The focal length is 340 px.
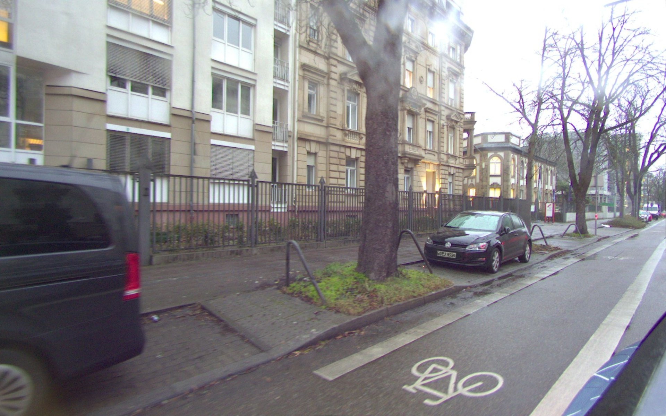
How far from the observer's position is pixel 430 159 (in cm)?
2656

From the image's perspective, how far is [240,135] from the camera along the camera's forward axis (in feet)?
51.1

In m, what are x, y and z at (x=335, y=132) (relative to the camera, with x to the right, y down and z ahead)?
(0.38, -3.85, 19.36)

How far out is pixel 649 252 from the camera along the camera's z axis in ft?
38.9

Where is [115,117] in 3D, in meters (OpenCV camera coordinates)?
(-7.50, -2.95, 12.11)

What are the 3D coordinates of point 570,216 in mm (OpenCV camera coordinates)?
(23332, 1110, 33168)

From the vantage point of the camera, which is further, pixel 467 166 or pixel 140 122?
pixel 467 166

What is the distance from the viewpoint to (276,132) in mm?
17089

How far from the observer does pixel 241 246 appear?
941 cm

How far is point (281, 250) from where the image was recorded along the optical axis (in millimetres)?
9798

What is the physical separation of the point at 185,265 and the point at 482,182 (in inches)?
1515

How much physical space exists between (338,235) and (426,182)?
48.7 ft

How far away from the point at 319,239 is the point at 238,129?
715cm

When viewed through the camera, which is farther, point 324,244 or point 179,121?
point 179,121

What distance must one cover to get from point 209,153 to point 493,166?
113 feet

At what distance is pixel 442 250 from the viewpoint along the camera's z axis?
331 inches

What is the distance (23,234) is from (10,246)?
97 millimetres

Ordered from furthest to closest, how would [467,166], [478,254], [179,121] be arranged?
[467,166]
[179,121]
[478,254]

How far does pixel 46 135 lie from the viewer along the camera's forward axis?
1118 cm

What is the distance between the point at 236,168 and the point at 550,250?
41.6 feet

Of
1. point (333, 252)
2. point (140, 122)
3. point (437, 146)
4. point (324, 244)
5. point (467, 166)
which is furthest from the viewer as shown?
point (467, 166)

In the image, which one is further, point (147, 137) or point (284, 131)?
point (284, 131)

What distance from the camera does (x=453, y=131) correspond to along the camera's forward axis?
29.7 meters
